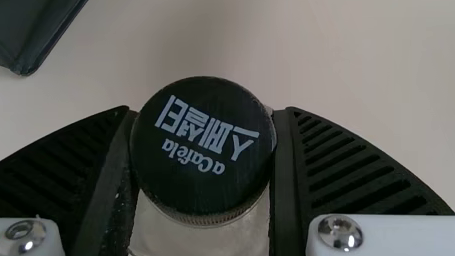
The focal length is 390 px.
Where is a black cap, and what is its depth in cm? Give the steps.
Position in the image: (204, 136)
Endpoints: (187, 220), (215, 78)
Span in pixels = √((215 - 187)² + (220 - 78)²) = 145 px
Actual span ≈ 4.0 cm
Distance = focal length · actual span / span in pixels = 390 · 4.0 / 145 = 10.8 cm
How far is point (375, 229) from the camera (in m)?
0.068
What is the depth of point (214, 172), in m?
0.101
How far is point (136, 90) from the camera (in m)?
0.323
